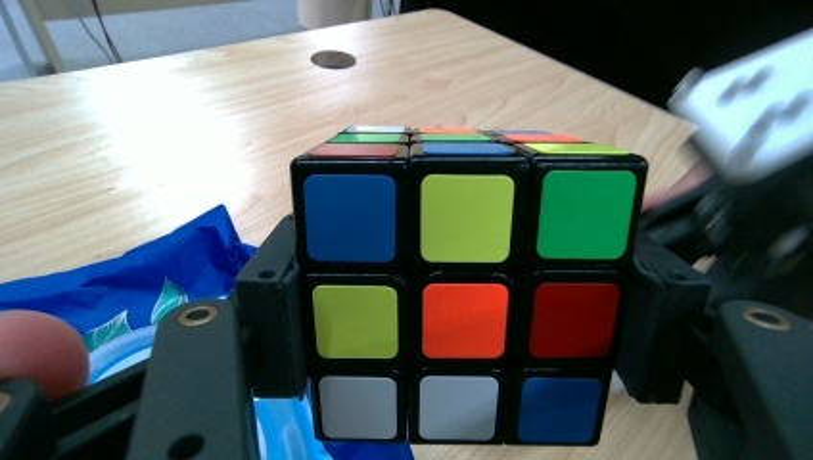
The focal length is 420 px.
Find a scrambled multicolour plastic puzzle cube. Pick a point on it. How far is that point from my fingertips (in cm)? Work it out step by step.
Where the fingertips would meet: pixel (443, 237), depth ~ 11.2 cm
Scrambled multicolour plastic puzzle cube: pixel (464, 288), depth ~ 7.2 cm
Ahead = object depth - fingertip depth = 7.2 - 11.2 = -4.0 cm
Right of the fingertips ~ 0.0 cm
Down from the fingertips ~ 0.8 cm
Straight-line distance = sqrt(ahead**2 + right**2 + down**2) = sqrt((-4.0)**2 + 0.0**2 + 0.8**2) = 4.1 cm
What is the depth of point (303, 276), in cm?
7.4
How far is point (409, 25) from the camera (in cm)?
55.7
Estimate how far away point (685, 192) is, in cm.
18.9
